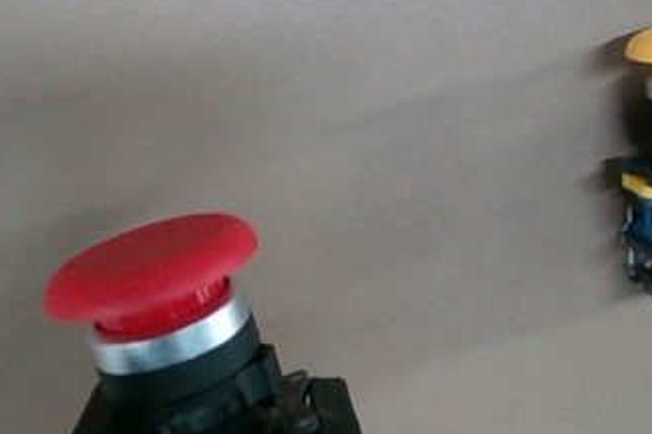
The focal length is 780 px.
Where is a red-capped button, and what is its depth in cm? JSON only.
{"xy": [143, 284], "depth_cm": 13.3}
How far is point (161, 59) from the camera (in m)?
0.212
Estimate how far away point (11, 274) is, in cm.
21.9
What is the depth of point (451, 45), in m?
0.217
